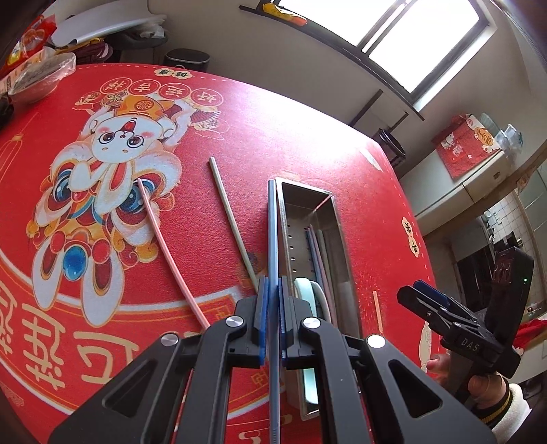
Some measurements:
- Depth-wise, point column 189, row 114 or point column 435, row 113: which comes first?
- Point column 189, row 114
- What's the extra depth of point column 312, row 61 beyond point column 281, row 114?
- 486 millimetres
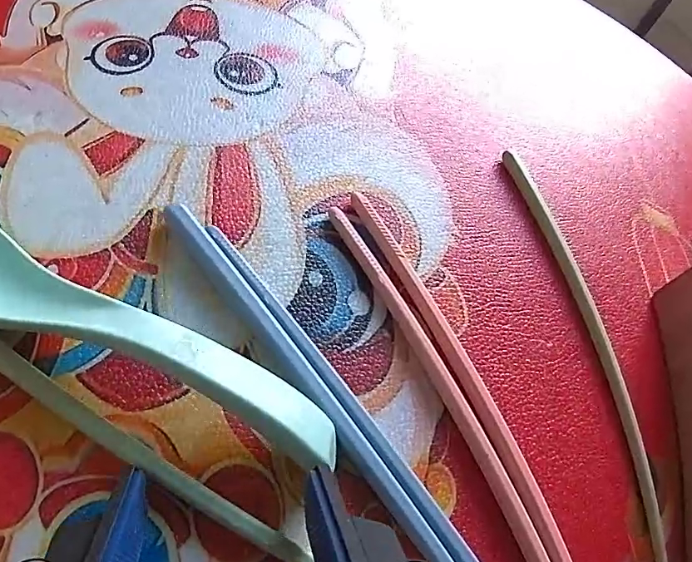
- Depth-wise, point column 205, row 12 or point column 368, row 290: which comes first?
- Point column 368, row 290
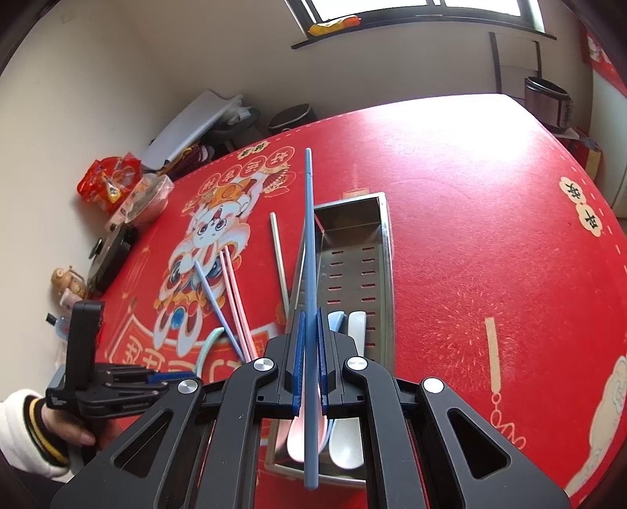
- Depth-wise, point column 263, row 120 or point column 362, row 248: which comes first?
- Point column 362, row 248
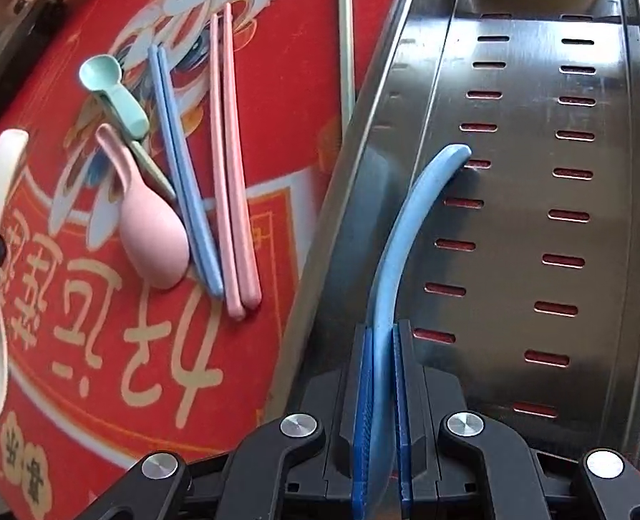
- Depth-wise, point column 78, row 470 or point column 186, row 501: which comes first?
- Point column 186, row 501
